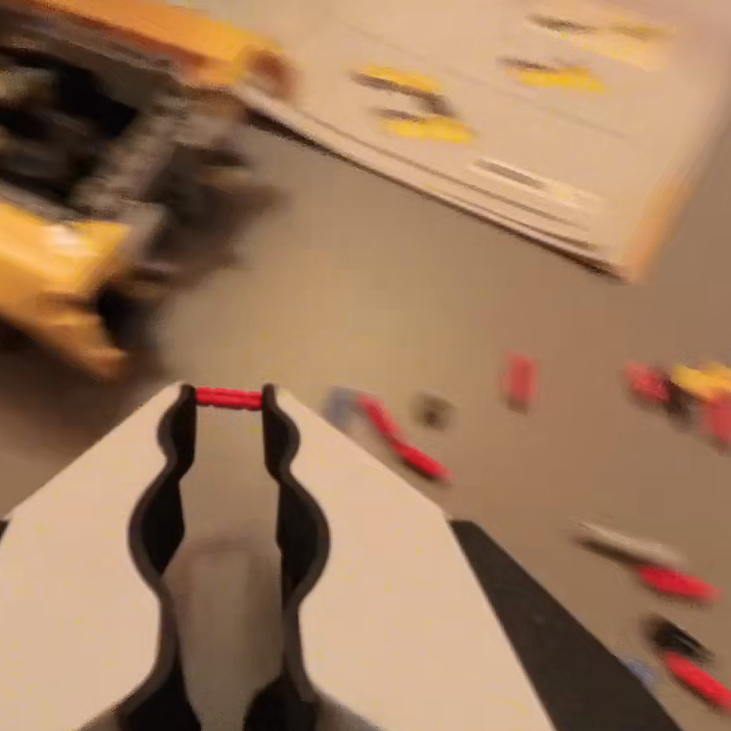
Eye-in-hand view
> What is the depth value of the grey table at (303, 289)? Report lengths in centimetres. A rough figure will do. Format: JSON
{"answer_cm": 22}
> What is the distance between the camera and the surface at (425, 667)? Report lengths in centimetres. A rough figure will do. Format: JSON
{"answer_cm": 7}
> How far from the camera would you say the surface at (287, 193) is? Report lengths in centimetres. A rough figure will do. Format: JSON
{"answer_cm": 24}
> how far away is the surface at (150, 519) from the camera in this shot
Report lengths in centimetres. A rough figure will do. Format: JSON
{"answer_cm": 9}
> What's the z-distance of the surface at (250, 380) from the camera? Report lengths in centimetres. A rough figure will do. Format: JSON
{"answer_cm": 20}
> What distance is there between the surface at (150, 519) and the grey table at (303, 289)? Report lengths in centimetres. A rough figure will do. Format: JSON
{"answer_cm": 14}
> Is the distance from the camera to the surface at (226, 670) greater than the distance to the surface at (124, 98)? Format: JSON
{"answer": false}
> What's the distance between the surface at (250, 380) and the surface at (124, 98)? Report lengths in centimetres. A rough figure will do. Format: JSON
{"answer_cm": 10}
